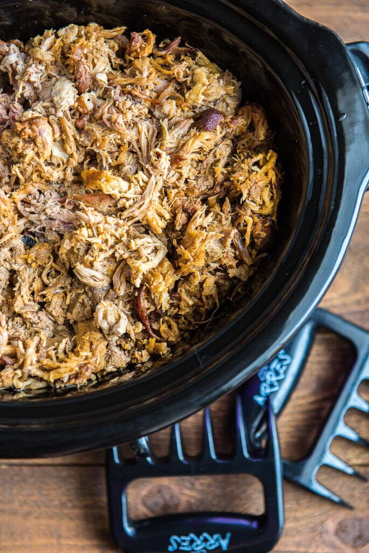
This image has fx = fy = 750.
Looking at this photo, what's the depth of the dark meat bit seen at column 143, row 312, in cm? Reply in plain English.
In this image, the depth of the dark meat bit seen at column 143, row 312 is roughly 45.1 centimeters.
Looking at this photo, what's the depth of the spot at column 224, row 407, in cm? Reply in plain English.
In this image, the depth of the spot at column 224, row 407 is roughly 54.5 centimeters.
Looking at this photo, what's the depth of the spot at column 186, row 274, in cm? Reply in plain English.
In this image, the depth of the spot at column 186, row 274 is roughly 45.4 centimeters.
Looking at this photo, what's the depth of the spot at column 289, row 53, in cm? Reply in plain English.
In this image, the depth of the spot at column 289, row 53 is roughly 43.2 centimeters.
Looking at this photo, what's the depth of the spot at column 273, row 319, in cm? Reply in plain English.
In this image, the depth of the spot at column 273, row 319 is roughly 41.7 centimeters.
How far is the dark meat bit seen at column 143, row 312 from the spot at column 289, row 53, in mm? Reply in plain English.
The dark meat bit seen at column 143, row 312 and the spot at column 289, row 53 are 173 millimeters apart.
